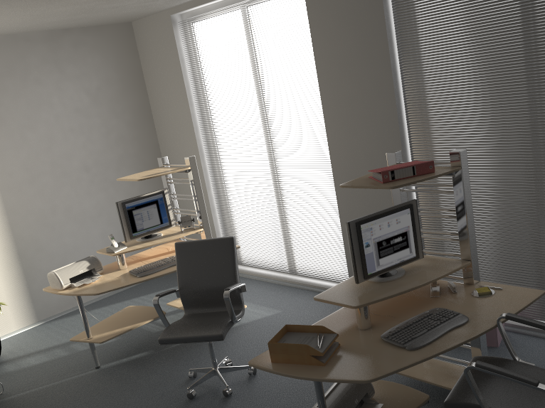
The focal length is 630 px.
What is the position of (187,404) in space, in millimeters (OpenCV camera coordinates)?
(-612, 1448, 4511)

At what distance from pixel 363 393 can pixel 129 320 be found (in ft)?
9.00

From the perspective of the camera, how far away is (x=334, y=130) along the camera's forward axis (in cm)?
551

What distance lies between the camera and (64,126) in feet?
22.7

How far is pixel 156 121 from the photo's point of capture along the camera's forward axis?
25.0 feet

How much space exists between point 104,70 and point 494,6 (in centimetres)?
449

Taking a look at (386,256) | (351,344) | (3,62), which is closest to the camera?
(351,344)

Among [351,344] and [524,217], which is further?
[524,217]

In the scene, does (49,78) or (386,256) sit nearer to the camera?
(386,256)

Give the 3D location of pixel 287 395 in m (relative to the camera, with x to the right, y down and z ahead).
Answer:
(0.11, 1.34, 4.38)

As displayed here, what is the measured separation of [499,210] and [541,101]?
2.82ft

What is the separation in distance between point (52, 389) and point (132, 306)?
1.08 metres

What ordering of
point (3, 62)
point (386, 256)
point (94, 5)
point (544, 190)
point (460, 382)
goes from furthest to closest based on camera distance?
point (3, 62)
point (94, 5)
point (544, 190)
point (386, 256)
point (460, 382)

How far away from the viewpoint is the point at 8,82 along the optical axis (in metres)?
6.50

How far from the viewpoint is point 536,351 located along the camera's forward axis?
435cm

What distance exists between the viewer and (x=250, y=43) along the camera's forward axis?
609 centimetres

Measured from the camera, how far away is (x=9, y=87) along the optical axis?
6.52 meters

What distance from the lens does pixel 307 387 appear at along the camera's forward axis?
4.44 metres

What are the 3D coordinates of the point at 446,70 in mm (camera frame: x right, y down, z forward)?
(1273, -975, 4628)

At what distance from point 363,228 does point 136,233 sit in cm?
276

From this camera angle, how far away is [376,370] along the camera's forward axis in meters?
3.02

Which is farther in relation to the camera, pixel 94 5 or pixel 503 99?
pixel 94 5

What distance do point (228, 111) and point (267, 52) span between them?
81 centimetres
